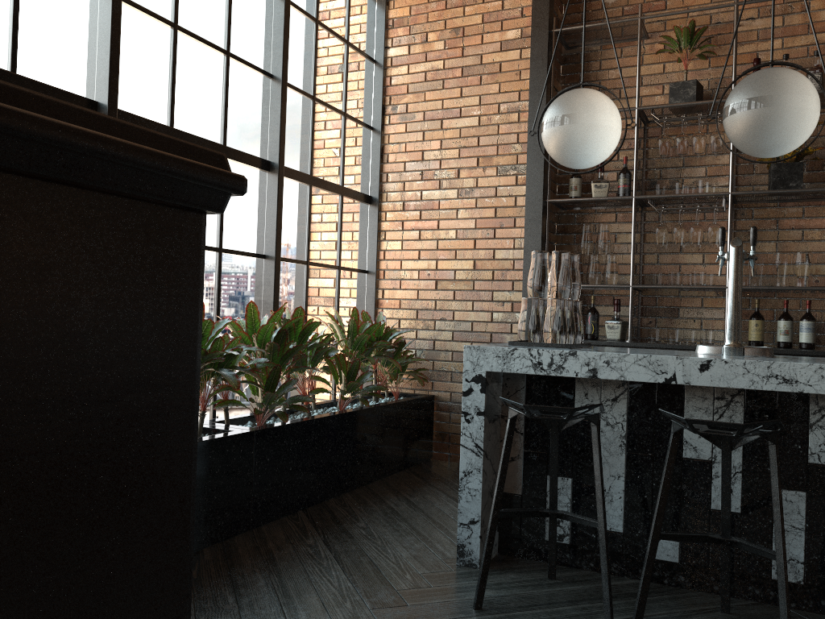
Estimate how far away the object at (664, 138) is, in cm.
456.9
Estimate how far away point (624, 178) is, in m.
4.719
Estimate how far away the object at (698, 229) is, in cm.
461.9
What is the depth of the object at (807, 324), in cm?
427.4
